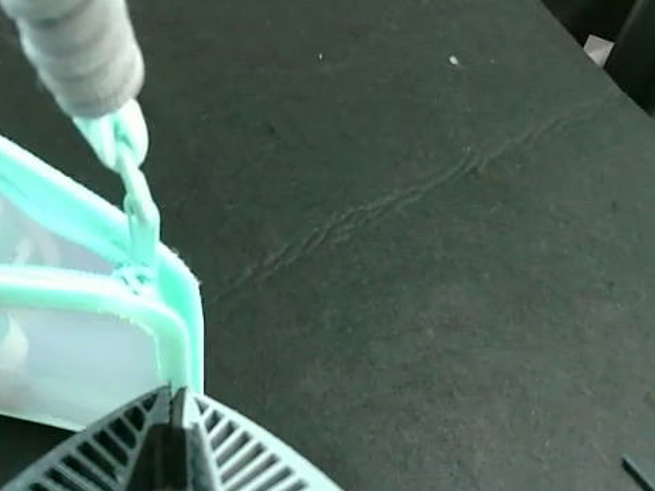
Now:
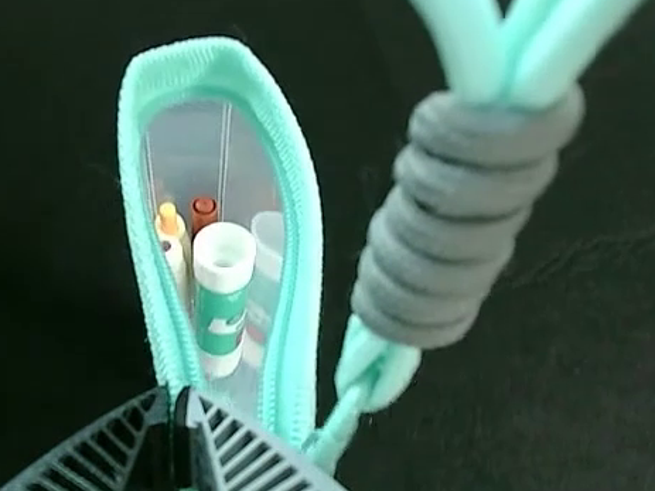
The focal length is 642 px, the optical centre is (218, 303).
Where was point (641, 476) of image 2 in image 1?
[418, 409]
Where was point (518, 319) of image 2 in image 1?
[289, 294]
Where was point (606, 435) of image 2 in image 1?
[381, 379]
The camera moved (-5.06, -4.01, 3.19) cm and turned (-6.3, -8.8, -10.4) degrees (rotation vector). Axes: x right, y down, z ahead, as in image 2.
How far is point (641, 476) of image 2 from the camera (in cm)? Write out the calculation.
Same point in image 1: (418, 409)
Lens distortion: small
Without the rotation = (418, 409) rotated by (6.3, 8.8, 10.4) degrees = (510, 387)
Disparity in x = 510 - 641 = -131 px
Pixels from centre = 510 - 218 = 292 px
Depth = (focal length * move right - pixels from centre * move ahead) / disparity = (642 * (-5.06) - 292 * 3.19) / (-131) = (-3248.52 - 931.48) / (-131) = -4180 / (-131) = 31.9 cm
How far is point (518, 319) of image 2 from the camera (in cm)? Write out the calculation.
Same point in image 1: (289, 294)
Lens distortion: small
Without the rotation = (289, 294) rotated by (6.3, 8.8, 10.4) degrees = (399, 245)
Disparity in x = 399 - 518 = -119 px
Pixels from centre = 399 - 218 = 181 px
Depth = (focal length * move right - pixels from centre * move ahead) / disparity = (642 * (-5.06) - 181 * 3.19) / (-119) = (-3248.52 - 577.39) / (-119) = -3825.91 / (-119) = 32.2 cm
